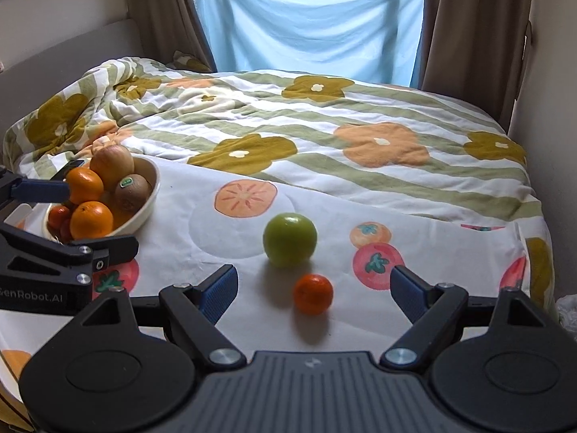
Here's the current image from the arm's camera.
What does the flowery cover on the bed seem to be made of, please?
Printed fabric
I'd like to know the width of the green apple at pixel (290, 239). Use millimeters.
About 54mm, judging by the image.
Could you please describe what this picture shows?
A robot's black gripper reaches over a table with a fruit-patterned white cover, where some round fruit sits near a filled bowl, with a flowery bed and a curtained window behind.
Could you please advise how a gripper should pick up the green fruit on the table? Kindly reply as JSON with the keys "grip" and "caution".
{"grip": "Close the fingers gently around opposite sides of the fruit", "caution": "Avoid squeezing hard, as it could bruise or roll away"}
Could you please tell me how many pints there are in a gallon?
There are eight pints in a gallon.
